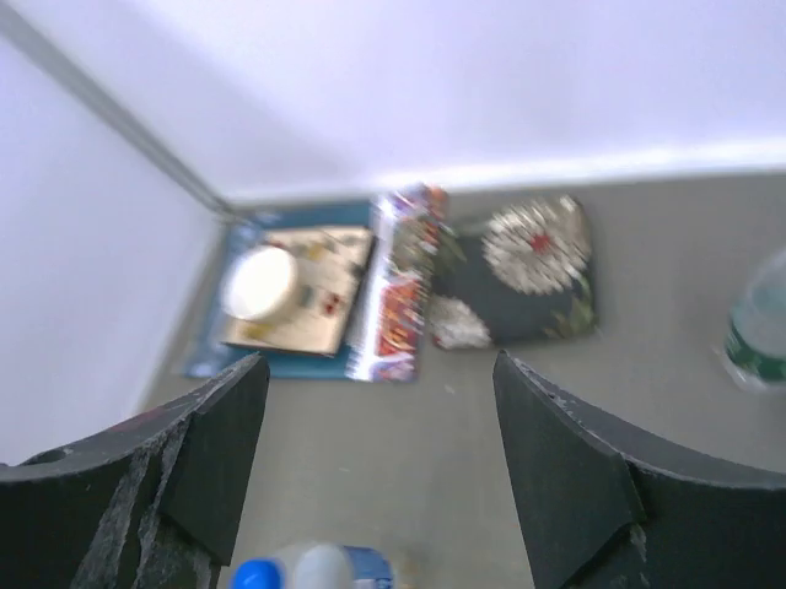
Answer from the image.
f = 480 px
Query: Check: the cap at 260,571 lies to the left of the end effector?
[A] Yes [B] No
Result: [A]
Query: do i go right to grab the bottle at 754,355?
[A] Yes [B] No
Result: [A]
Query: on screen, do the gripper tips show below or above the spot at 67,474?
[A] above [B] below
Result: [A]
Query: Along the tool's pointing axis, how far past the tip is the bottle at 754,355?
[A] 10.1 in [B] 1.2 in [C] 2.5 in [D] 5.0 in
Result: [D]
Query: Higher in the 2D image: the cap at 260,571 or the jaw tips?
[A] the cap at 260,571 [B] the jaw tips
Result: [B]
